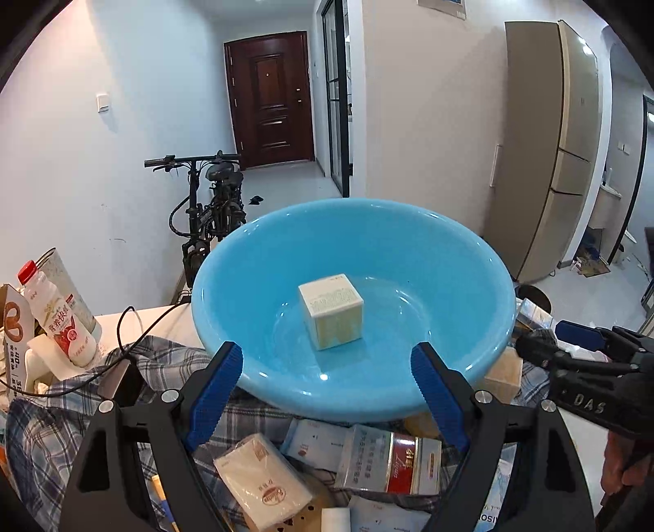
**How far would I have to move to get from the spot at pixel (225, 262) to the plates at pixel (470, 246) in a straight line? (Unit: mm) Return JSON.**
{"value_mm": null}

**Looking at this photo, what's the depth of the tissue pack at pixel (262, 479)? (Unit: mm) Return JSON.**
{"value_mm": 142}

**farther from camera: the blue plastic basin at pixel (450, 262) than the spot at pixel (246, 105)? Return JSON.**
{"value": false}

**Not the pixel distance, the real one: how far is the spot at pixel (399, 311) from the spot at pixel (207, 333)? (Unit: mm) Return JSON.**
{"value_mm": 240}

